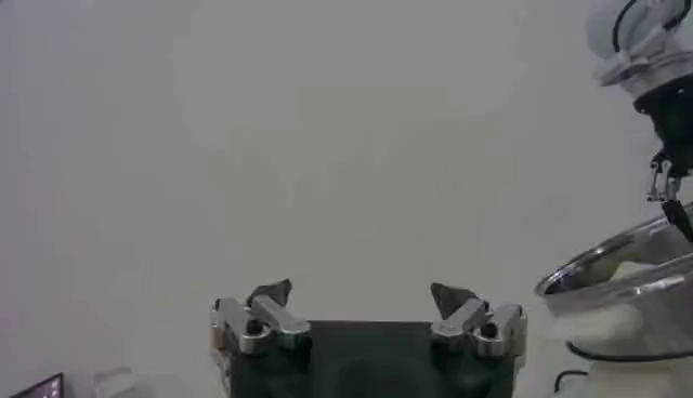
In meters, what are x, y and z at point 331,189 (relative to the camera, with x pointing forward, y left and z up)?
(0.752, 0.026, 0.020)

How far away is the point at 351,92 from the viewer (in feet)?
2.584

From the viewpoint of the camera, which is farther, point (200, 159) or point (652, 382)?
point (200, 159)

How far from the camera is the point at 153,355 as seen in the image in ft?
2.297

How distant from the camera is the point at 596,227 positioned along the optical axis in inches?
29.76

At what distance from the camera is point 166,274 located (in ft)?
2.381

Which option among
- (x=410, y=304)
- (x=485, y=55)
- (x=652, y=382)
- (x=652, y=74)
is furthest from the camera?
(x=485, y=55)

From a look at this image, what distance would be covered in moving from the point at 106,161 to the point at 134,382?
1.484 feet

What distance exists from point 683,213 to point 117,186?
37.48 inches

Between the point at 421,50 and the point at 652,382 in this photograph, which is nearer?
the point at 652,382

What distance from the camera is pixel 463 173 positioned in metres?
0.774

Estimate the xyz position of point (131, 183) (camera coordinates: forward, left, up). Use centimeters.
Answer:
(75.0, 44.9, 3.4)

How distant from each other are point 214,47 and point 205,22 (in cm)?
6.5

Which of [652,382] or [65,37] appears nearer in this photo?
[652,382]

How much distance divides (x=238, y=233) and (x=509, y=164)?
0.602 metres

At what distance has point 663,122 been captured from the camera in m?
0.435

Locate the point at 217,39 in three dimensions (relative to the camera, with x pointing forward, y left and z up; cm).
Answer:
(78.6, 28.1, 35.4)

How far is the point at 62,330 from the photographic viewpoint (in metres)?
0.714

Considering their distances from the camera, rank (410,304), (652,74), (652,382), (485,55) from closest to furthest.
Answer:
(652,382) → (652,74) → (410,304) → (485,55)

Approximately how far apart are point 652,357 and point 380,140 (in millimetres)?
562

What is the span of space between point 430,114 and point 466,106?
0.088m

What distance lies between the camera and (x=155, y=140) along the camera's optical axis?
2.491 feet

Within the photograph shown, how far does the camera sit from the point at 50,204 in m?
0.745
